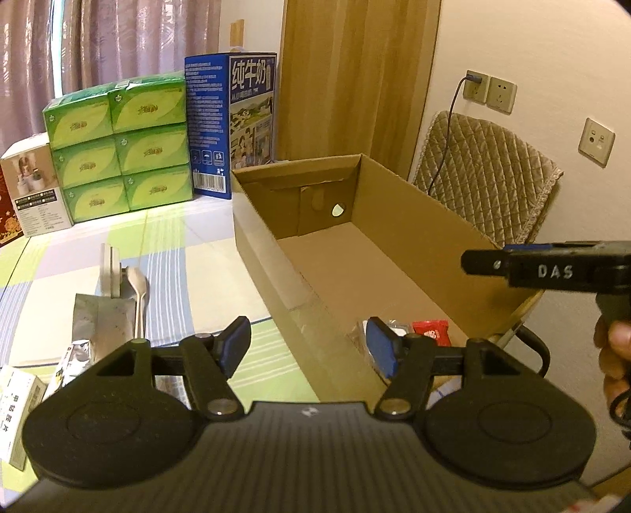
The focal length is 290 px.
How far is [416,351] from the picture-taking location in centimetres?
8.7

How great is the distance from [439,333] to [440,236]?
4.77 inches

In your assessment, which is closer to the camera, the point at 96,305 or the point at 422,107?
the point at 96,305

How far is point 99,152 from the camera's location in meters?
0.399

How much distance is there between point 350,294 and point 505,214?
1.674 ft

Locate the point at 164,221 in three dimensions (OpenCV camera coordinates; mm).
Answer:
(-263, -54, 487)

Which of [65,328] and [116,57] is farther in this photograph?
[116,57]

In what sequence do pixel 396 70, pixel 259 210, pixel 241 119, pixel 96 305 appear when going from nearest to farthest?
pixel 96 305 < pixel 259 210 < pixel 241 119 < pixel 396 70

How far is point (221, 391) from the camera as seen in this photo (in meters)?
0.066

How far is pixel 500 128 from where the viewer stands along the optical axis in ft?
1.938

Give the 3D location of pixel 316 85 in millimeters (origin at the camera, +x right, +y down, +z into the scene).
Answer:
(15, -408, 649)

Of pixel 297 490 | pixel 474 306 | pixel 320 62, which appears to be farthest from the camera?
pixel 320 62

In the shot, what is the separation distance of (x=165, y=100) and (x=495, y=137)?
746 millimetres

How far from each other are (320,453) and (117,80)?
4.934 ft

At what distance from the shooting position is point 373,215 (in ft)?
1.526

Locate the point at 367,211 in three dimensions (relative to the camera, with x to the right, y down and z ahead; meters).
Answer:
(0.094, -0.065, 0.476)

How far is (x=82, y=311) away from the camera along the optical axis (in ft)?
0.813

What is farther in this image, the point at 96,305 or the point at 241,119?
the point at 241,119

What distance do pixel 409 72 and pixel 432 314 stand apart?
0.735 metres

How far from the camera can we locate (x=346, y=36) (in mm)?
593

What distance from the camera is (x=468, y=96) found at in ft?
2.222

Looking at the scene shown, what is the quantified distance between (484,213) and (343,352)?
0.677 metres

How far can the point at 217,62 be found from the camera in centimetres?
39.9
